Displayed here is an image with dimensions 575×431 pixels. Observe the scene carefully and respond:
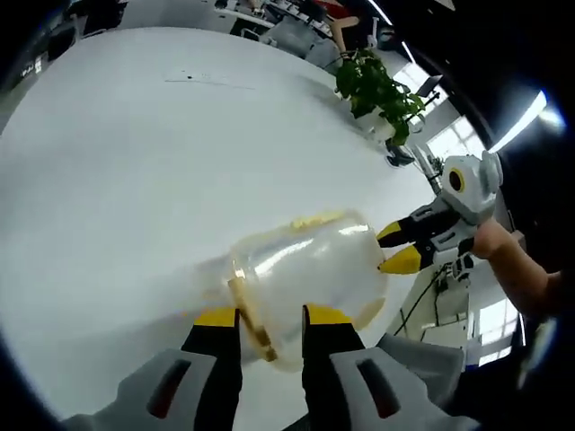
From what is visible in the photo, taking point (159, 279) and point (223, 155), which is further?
point (223, 155)

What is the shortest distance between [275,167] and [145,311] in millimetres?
251

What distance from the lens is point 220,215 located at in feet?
0.668

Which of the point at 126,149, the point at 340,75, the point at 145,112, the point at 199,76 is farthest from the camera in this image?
the point at 340,75

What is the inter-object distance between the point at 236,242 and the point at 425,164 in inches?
140.16

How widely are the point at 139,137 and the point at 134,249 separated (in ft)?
0.482

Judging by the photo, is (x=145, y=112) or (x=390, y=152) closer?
(x=145, y=112)

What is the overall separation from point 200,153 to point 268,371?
26.9 cm

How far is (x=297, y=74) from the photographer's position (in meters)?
0.599

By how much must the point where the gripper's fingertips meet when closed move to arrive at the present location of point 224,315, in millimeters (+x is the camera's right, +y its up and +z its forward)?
(-30, -4, -31)

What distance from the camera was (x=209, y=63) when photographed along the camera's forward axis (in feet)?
1.103

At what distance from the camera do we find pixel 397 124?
1.650 feet

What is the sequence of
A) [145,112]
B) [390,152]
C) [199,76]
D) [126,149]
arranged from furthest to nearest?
[390,152] → [199,76] → [145,112] → [126,149]

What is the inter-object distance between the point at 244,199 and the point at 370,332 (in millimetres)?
285

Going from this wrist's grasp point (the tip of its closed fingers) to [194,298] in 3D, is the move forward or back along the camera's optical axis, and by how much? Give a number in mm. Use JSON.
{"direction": "forward", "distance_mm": 28}

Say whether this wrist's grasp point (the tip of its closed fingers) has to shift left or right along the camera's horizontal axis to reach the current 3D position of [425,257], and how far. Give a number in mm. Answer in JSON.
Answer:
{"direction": "right", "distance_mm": 161}

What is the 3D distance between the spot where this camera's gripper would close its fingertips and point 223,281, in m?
0.076

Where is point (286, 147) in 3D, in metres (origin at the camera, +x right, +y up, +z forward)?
(0.008, 0.123, 0.318)

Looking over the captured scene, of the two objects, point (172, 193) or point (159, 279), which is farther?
point (172, 193)

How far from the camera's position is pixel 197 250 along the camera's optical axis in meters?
0.174

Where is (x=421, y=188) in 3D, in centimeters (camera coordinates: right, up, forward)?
(83.4, 17.9, 89.9)

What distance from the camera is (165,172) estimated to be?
0.608 ft

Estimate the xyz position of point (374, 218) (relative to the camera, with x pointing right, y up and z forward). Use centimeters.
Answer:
(20.3, -0.1, 38.5)

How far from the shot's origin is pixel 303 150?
1.125ft

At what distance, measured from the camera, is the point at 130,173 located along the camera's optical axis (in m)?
0.160

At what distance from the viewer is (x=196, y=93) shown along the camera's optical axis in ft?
0.866

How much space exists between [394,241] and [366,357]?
209 millimetres
